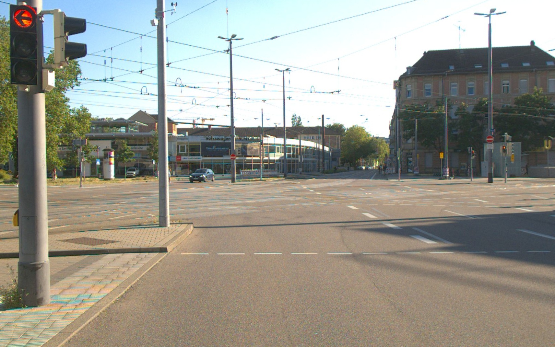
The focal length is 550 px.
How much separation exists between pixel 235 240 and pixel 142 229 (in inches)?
95.5

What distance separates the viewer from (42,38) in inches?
240

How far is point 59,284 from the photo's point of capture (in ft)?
24.0

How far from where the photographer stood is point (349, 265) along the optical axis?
30.3 ft

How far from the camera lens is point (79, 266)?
8664 millimetres

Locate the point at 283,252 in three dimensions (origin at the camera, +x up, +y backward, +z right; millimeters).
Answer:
(-1429, -10506, 112)

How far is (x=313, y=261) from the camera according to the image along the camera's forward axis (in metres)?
9.61

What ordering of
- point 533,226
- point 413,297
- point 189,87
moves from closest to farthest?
point 413,297 < point 533,226 < point 189,87

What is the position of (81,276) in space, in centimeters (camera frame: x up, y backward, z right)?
(-137, -766, -272)

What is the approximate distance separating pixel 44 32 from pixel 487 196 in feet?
87.5

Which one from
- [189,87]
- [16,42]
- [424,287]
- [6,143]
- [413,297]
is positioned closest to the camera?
[16,42]

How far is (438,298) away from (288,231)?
24.5 feet

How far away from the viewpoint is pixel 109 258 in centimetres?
944

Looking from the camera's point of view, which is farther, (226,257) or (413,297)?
(226,257)

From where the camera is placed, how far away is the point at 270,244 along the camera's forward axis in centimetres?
1170

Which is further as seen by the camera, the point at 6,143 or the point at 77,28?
the point at 6,143

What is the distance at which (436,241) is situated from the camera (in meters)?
12.7

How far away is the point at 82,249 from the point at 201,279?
3.35 metres

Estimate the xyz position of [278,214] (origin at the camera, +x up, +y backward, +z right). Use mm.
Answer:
(-1304, -18747, 10)

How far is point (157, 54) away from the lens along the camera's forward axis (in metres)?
13.4

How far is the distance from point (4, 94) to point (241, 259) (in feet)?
199

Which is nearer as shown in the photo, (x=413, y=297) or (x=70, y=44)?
(x=70, y=44)

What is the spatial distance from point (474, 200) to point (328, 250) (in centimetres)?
1675
